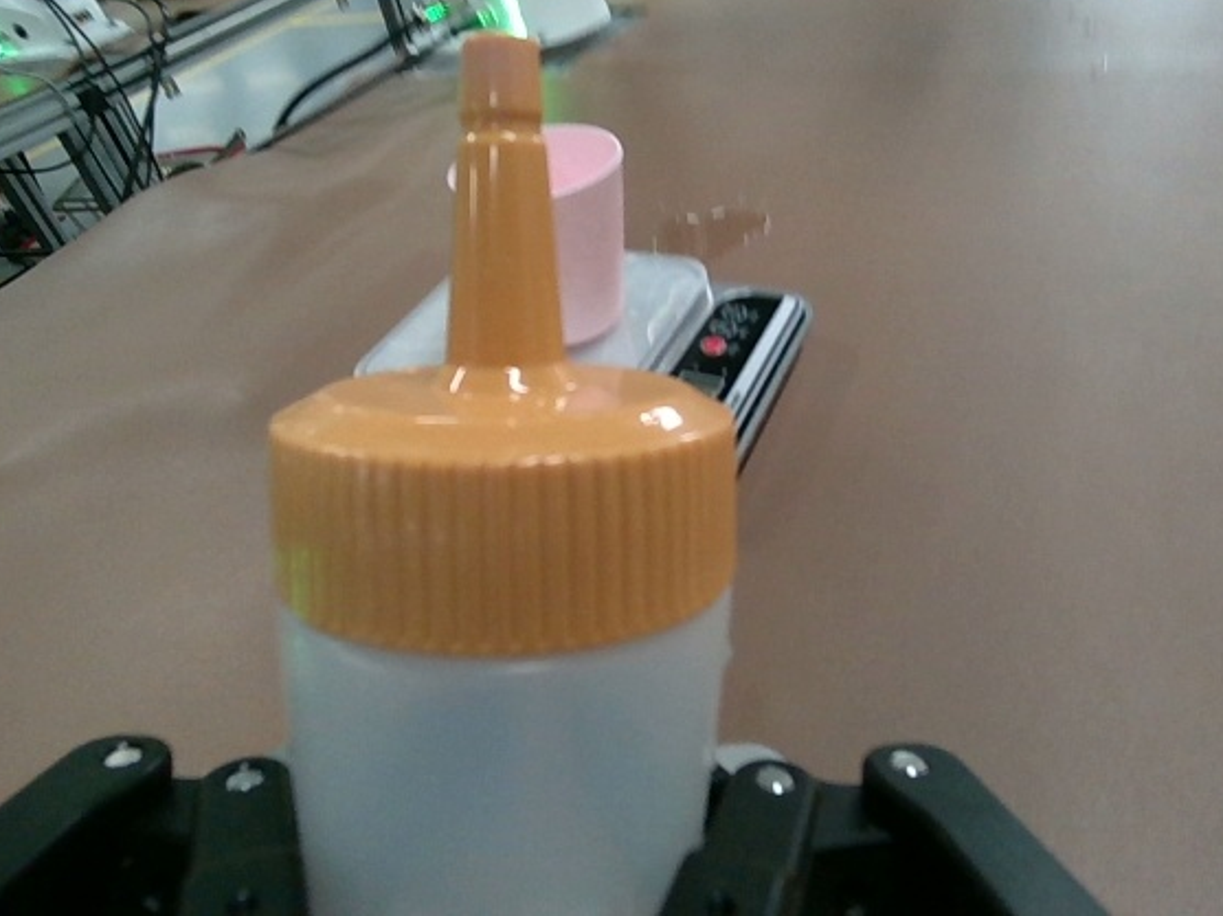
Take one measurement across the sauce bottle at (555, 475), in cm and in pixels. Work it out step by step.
True size ≈ 4.6 cm
Edges: (271, 475), (734, 475)
Size in the image = 734 − 271 = 463 px
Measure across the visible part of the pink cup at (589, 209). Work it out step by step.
True size ≈ 9.9 cm
Edges: (581, 123), (603, 338)
Size in the image = √((603 − 581)² + (338 − 123)²) = 216 px
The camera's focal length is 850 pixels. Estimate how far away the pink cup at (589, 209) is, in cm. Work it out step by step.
Distance = focal length × true size ÷ size in the image = 850 × 9.9 ÷ 216 = 39.0 cm
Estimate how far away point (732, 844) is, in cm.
9.8
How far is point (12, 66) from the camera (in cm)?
134.9
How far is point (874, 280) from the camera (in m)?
0.470
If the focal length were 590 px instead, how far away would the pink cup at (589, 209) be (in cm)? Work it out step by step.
Distance = focal length × true size ÷ size in the image = 590 × 9.9 ÷ 216 = 27.0 cm
